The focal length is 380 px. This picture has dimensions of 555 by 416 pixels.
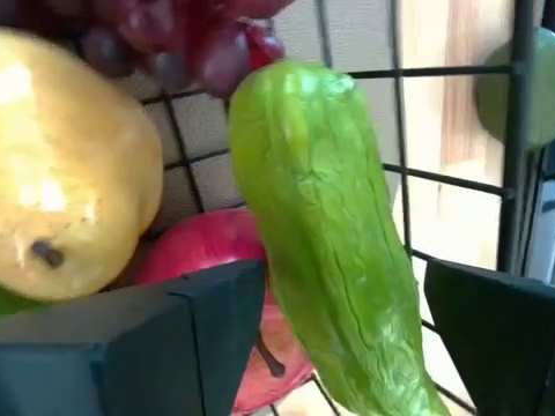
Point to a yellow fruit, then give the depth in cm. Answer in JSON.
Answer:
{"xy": [39, 162], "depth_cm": 8.9}

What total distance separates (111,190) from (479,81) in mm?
240

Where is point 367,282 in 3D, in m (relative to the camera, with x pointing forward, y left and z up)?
(0.084, -0.020, -0.017)

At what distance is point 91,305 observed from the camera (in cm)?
5.5

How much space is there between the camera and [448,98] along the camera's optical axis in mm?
238

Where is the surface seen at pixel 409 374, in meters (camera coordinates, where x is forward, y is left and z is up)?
(0.088, -0.032, -0.041)

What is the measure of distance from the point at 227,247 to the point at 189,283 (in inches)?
2.47

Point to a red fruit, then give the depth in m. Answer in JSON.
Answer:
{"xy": [209, 240], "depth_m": 0.134}

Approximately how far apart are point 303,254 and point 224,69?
0.191 feet

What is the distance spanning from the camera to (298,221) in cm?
8.4

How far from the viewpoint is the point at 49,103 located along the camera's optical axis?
3.93 inches

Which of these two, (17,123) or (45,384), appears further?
(17,123)

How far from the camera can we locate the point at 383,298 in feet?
0.278

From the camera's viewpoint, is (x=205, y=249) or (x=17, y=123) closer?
(x=17, y=123)

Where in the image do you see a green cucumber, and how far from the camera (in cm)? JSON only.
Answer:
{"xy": [323, 220], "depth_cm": 8.2}

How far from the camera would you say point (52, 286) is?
0.295 ft

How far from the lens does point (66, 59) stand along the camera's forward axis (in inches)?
4.38

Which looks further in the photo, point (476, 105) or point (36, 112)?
point (476, 105)

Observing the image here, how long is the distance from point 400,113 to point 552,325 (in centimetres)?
18.6

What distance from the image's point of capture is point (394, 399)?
0.087 m
